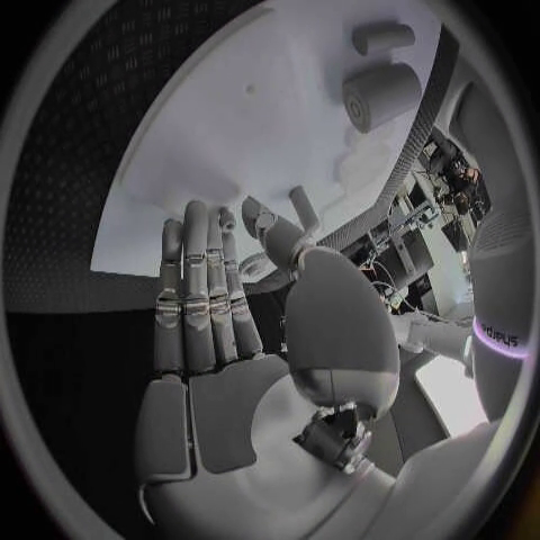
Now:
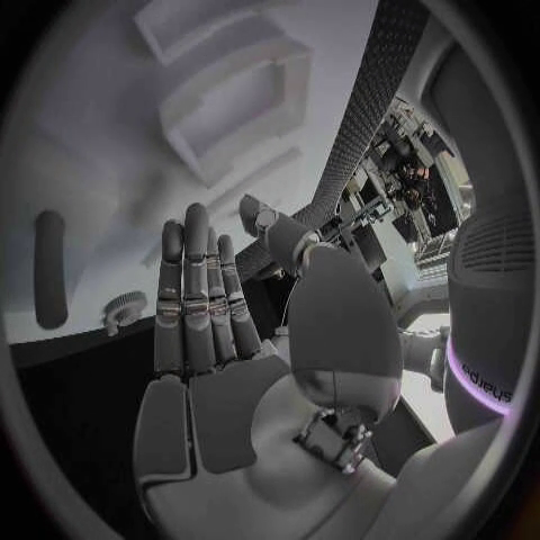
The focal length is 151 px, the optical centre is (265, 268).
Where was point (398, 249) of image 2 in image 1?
[447, 256]
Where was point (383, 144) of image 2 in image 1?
[429, 145]
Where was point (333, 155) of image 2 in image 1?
[390, 175]
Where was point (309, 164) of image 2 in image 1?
[377, 183]
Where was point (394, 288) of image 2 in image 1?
[440, 298]
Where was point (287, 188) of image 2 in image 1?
[363, 196]
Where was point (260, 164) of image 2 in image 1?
[357, 184]
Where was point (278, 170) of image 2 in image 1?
[363, 187]
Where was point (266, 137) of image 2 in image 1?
[363, 173]
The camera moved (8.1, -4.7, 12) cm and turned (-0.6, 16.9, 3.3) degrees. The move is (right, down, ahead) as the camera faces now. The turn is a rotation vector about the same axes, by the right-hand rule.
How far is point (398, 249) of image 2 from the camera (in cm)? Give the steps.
Match in image 1: (447, 256)
Lens distortion: too large to triangulate
Estimated depth ≈ 245.5 cm
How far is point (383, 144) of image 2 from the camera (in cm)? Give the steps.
Match in image 1: (429, 145)
Lens distortion: too large to triangulate
Estimated depth ≈ 167.1 cm
